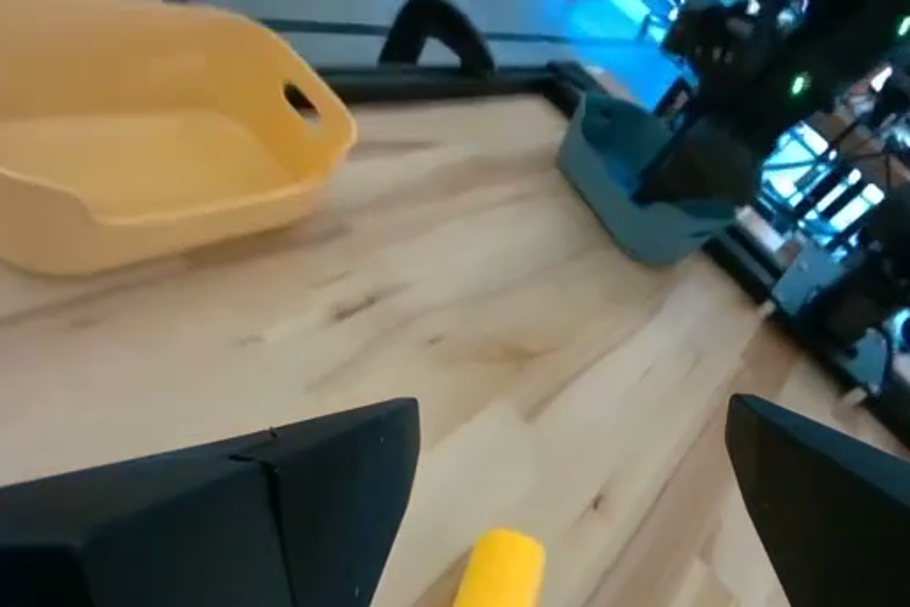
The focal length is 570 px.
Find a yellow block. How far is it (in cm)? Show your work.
Location: (499, 583)
Edges: (463, 577), (538, 602)
Size in pixels = √((538 - 463)² + (602 - 577)²) = 79 px
Actual size ≈ 3.0 cm
Distance = focal length × actual size / size in pixels = 570 × 3.0 / 79 = 21.6 cm
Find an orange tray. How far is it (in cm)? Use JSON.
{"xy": [147, 149], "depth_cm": 27.8}
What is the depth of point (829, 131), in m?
1.56
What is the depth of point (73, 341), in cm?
21.0
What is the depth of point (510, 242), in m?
0.39
